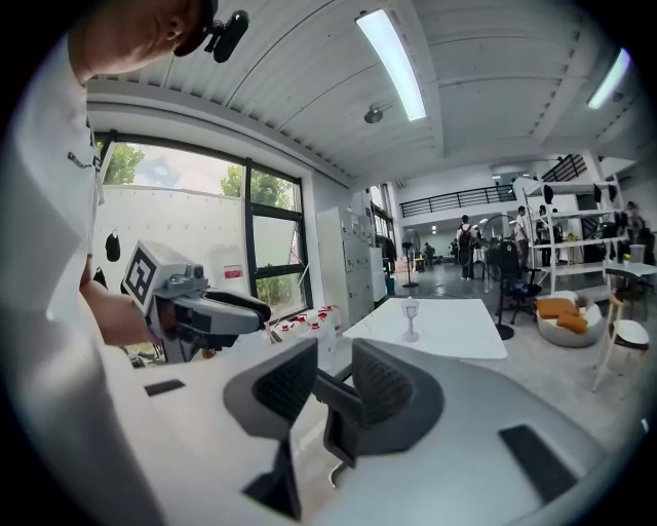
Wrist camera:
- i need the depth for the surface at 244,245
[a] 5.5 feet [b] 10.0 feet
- a
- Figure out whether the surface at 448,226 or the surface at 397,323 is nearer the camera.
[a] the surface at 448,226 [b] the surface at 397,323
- b
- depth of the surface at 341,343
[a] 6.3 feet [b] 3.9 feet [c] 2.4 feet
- a
